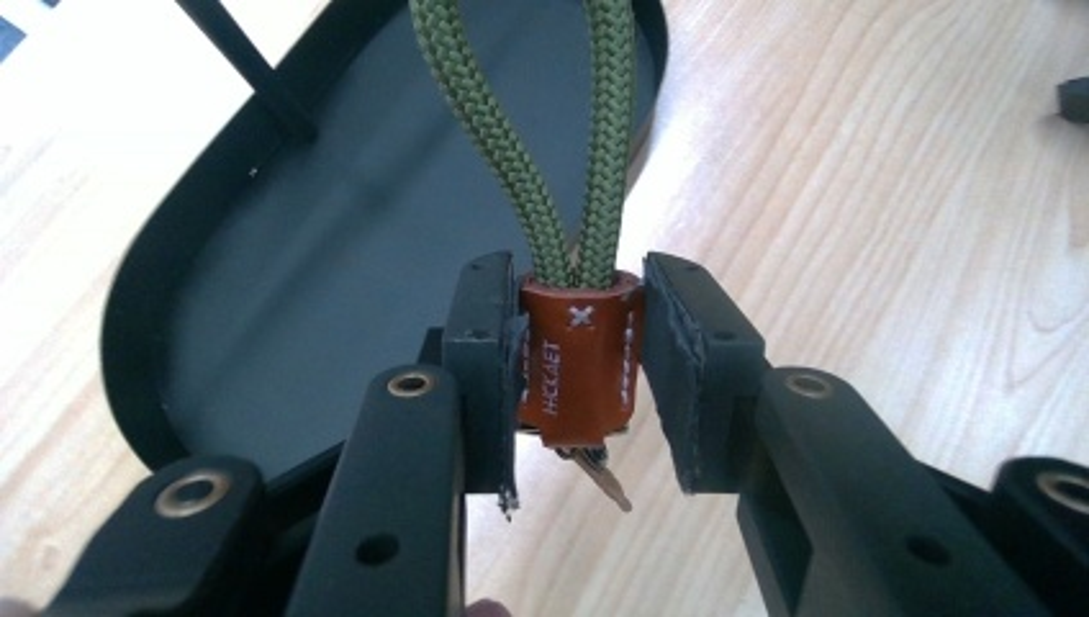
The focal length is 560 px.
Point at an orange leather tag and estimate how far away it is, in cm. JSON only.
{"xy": [584, 335], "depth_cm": 9.4}
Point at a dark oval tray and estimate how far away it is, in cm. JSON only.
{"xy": [304, 245], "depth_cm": 26.1}
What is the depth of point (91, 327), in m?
0.257
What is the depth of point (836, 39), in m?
0.270
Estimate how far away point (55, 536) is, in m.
0.236
